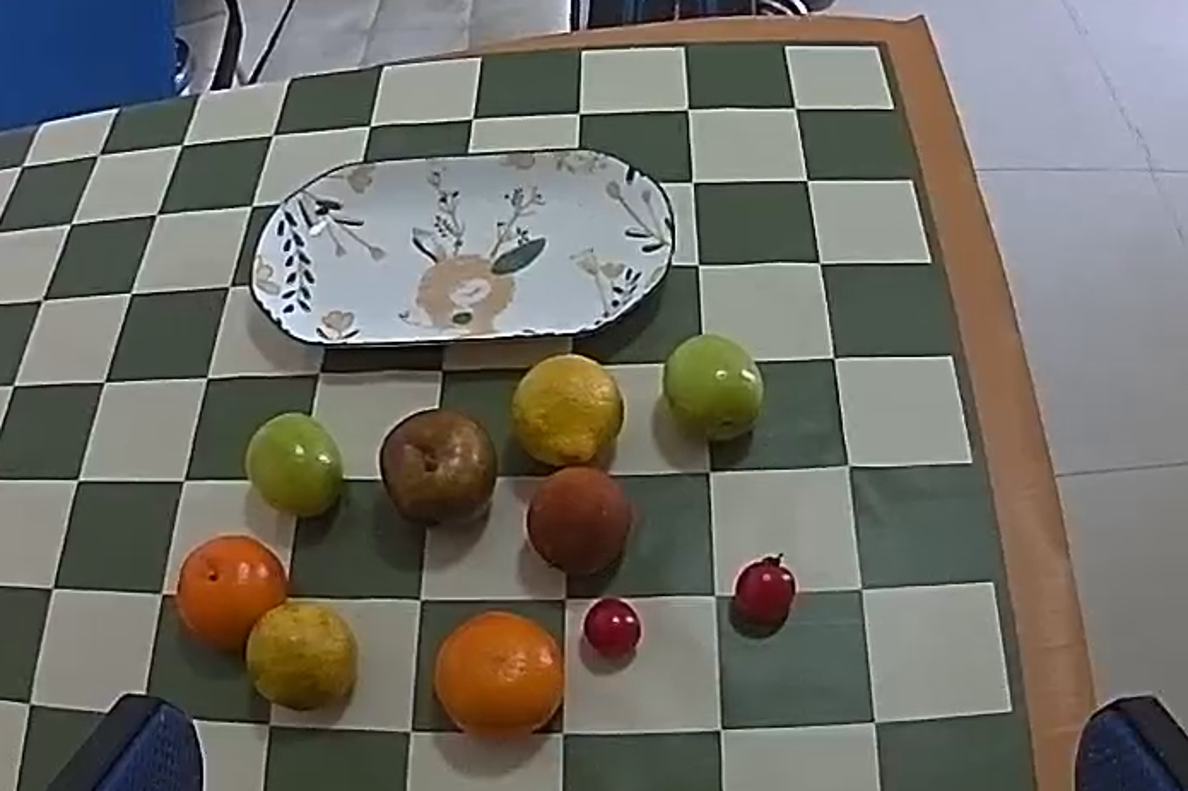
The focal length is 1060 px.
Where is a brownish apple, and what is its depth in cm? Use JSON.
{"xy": [440, 463], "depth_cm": 54.8}
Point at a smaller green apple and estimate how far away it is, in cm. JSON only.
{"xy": [715, 386], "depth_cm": 58.1}
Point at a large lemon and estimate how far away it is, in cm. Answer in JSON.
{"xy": [563, 409], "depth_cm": 56.4}
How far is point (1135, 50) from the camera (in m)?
1.91
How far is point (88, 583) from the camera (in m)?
0.57
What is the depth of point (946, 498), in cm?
58.4
